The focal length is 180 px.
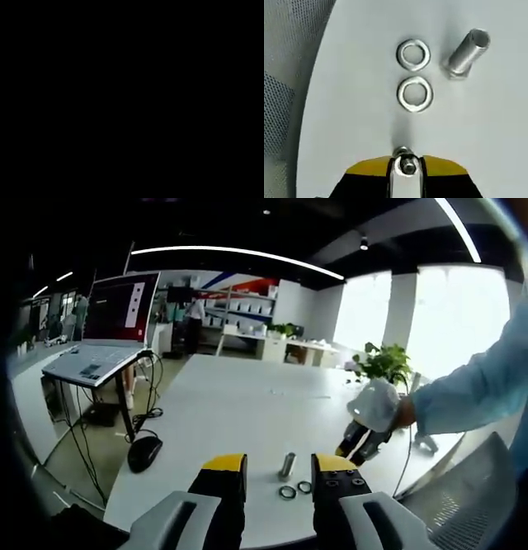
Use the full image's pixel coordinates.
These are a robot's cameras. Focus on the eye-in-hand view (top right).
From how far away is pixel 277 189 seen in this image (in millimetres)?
184

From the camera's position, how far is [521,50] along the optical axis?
0.195 m

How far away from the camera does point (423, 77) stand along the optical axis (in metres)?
0.186

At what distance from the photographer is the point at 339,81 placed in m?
0.184

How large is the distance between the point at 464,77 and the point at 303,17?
20.6cm

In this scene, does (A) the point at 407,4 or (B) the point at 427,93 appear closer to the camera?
(B) the point at 427,93

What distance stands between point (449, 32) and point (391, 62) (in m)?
0.077

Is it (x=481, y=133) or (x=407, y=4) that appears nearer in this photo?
(x=481, y=133)

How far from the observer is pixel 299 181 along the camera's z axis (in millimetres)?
164

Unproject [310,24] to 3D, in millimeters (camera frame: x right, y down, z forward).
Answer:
(-113, -95, 209)

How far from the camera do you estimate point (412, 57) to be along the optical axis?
18.9cm

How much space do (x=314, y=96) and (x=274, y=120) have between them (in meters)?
0.064

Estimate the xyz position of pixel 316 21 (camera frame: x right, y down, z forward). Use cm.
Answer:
(-10.9, -10.2, 21.7)

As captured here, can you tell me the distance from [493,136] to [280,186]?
0.266 meters

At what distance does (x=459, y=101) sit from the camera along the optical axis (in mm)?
182

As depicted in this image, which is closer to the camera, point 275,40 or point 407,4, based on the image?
point 275,40

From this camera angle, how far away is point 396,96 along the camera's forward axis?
0.181 m
